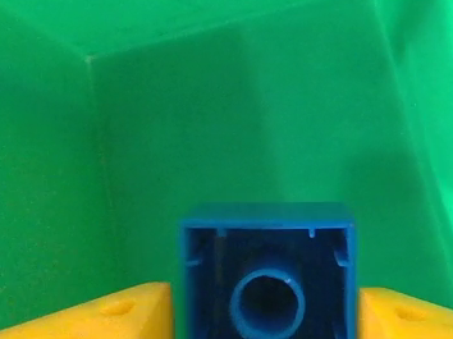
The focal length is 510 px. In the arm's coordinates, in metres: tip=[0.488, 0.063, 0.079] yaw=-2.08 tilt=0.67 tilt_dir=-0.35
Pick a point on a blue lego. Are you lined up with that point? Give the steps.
Blue lego: pixel (266, 306)
Spot straight below the gripper: (265, 312)
Gap right in the image: about 0.000 m
Gap up in the image: about 0.000 m
Image right, in the arm's axes = (cos(yaw), sin(yaw)) = (cos(-2.08), sin(-2.08)) = (-0.487, -0.873)
Image up, in the arm's axes = (-sin(yaw), cos(yaw)) = (0.873, -0.487)
Move = gap right * image right + gap up * image up = 0.000 * (-0.487, -0.873) + 0.000 * (0.873, -0.487) = (0.000, 0.000) m
Goal = tip + move = (0.488, 0.063) + (0.000, 0.000) = (0.488, 0.063) m
Distance to move = sqrt(0.000^2 + 0.000^2) = 0.000 m
Lined up (within 0.02 m)? 0.000 < 0.02, so yes
